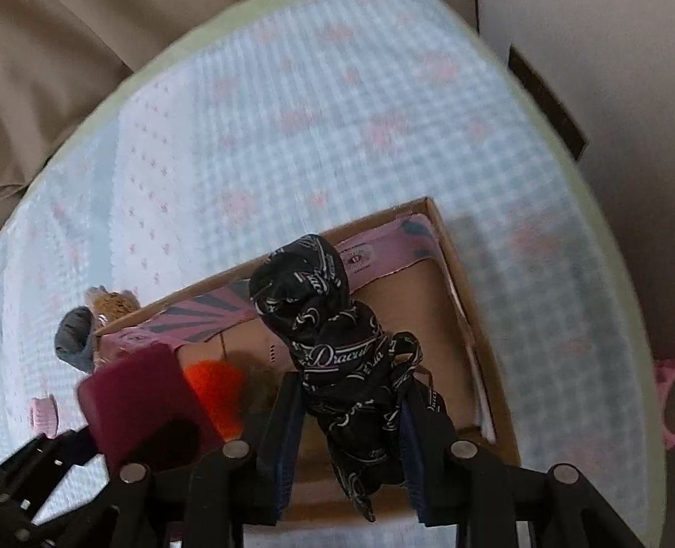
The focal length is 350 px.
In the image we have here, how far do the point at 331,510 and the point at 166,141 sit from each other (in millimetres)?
488

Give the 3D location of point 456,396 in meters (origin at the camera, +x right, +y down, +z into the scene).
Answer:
(0.090, 0.093, 0.242)

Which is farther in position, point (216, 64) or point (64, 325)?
point (216, 64)

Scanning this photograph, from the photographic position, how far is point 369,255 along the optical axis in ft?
0.786

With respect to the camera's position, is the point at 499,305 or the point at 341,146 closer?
the point at 499,305

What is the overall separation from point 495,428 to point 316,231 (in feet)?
0.743

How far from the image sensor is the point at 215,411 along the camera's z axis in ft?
0.863

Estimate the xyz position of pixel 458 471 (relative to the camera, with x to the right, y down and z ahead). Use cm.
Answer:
(2.8, 4.5, 6.6)

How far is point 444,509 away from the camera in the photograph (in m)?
0.059

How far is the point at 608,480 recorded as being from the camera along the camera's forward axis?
0.182m

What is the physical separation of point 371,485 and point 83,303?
513 millimetres

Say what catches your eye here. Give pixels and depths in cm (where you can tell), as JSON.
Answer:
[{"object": "knotted black printed scarf", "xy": [333, 340], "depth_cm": 11.6}, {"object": "box", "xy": [457, 274], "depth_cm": 18.1}, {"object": "pouch", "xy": [142, 402]}]

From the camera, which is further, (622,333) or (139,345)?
(139,345)

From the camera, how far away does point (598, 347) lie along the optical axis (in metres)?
0.216

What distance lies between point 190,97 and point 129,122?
151 millimetres

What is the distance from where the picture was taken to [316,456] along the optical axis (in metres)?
0.237

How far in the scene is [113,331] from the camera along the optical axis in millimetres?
265

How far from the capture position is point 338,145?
0.334 metres
